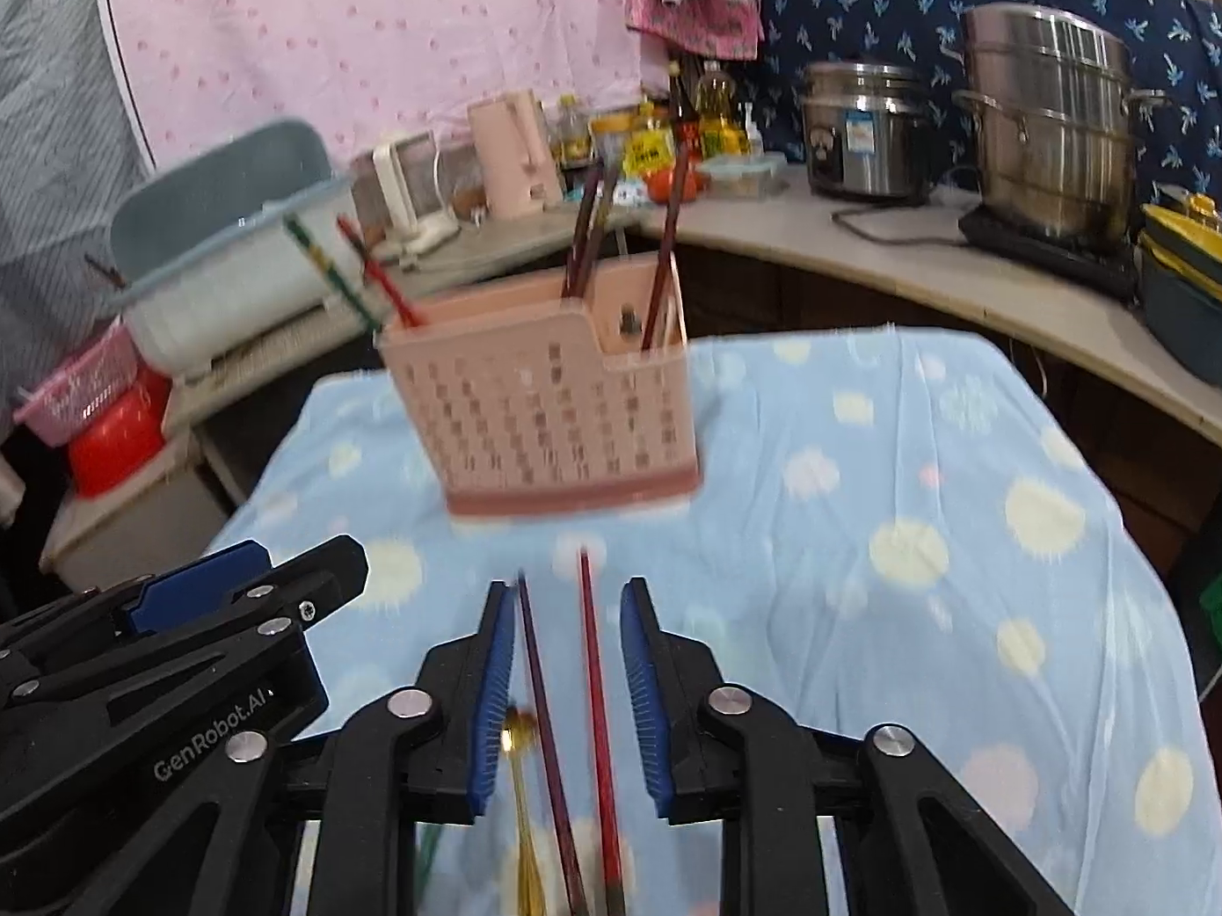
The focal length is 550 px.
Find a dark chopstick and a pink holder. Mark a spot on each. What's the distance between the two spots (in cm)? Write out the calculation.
Dark chopstick: at (661, 265), depth ~ 31.5 cm
Pink holder: at (534, 400), depth ~ 32.7 cm
Gap across the image ~ 11.4 cm
Depth gap = 32.7 - 31.5 = 1.2 cm
Straight-line distance = sqrt(gap across the image**2 + depth gap**2) = sqrt(11.4**2 + 1.2**2) = 11.5 cm
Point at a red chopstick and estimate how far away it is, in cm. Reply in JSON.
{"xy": [613, 876], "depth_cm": 18.1}
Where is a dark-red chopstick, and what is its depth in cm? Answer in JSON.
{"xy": [374, 269], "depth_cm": 34.1}
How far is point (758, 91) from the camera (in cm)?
109.0
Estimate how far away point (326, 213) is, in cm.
66.3
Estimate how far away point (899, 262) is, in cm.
55.1
